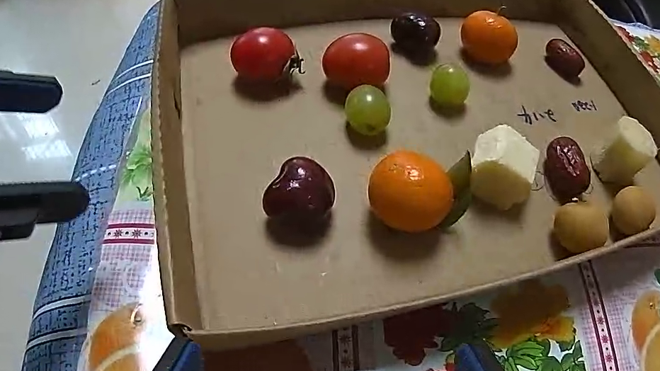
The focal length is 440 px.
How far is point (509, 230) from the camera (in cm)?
19.1
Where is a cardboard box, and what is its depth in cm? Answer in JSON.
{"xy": [237, 287], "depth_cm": 17.2}
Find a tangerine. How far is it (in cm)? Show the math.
Location: (411, 187)
Endpoints: (369, 181), (451, 202)
Size in pixels = √((451 − 369)² + (202 − 181)²) = 85 px
True size ≈ 3.4 cm
Distance = focal length × true size ÷ size in pixels = 440 × 3.4 ÷ 85 = 17.6 cm
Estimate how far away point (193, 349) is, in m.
0.111
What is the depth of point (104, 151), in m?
0.209
